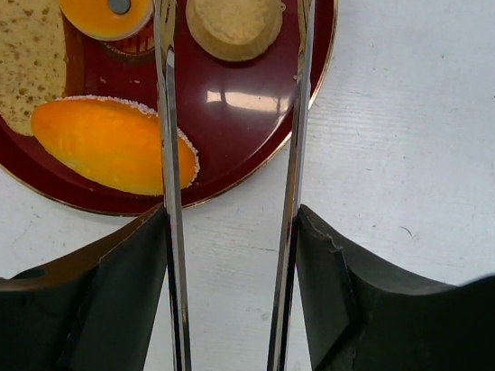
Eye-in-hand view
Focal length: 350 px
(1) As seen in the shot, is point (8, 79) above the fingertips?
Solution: Yes.
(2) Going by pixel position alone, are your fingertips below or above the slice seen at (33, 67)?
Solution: The fingertips appear below the slice seen at (33, 67) in the picture.
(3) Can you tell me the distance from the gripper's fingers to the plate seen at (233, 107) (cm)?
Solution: Looks like 14.2cm.
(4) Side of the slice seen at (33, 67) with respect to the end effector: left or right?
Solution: Left.
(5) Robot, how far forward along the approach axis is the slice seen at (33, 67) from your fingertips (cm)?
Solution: 14.1cm from the fingertips.
